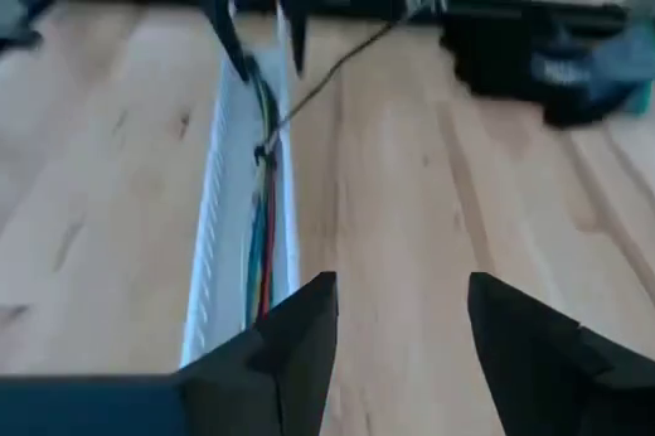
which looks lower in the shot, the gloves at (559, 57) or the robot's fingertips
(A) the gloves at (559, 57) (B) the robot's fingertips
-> B
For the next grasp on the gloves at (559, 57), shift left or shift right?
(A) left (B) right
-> B
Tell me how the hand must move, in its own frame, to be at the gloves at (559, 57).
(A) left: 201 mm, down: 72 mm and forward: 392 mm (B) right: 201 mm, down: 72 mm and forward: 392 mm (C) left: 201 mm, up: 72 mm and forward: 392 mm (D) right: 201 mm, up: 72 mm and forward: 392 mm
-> D
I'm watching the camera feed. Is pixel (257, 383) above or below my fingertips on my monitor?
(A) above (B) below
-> B
